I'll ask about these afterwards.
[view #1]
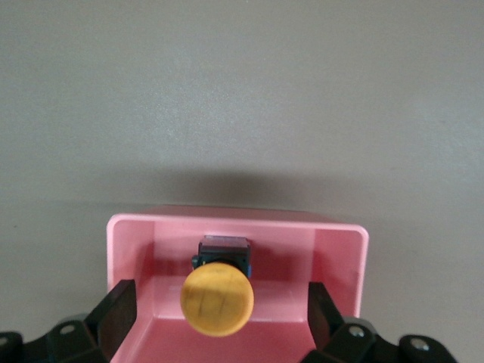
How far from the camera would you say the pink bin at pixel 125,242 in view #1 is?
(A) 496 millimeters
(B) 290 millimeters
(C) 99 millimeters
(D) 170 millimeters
D
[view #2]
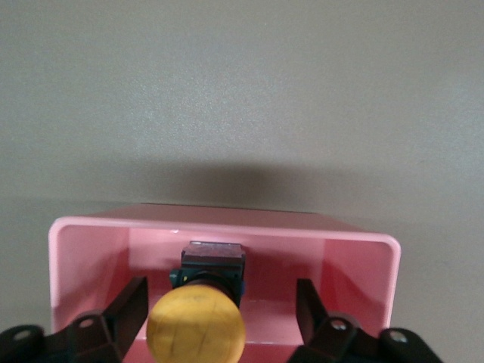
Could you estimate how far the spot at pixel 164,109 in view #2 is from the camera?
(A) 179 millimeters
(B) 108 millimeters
A
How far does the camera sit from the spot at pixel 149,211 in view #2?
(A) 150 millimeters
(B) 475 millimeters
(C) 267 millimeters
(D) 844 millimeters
A
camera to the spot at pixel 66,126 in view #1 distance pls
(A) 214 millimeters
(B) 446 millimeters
A
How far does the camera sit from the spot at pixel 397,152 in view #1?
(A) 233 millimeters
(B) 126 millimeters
A
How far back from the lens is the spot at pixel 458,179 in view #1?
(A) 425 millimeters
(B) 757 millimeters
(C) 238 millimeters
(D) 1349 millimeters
C
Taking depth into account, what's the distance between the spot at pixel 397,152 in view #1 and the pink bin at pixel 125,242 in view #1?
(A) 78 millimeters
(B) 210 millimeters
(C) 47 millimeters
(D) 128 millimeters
B
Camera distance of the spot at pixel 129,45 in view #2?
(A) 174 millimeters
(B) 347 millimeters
A
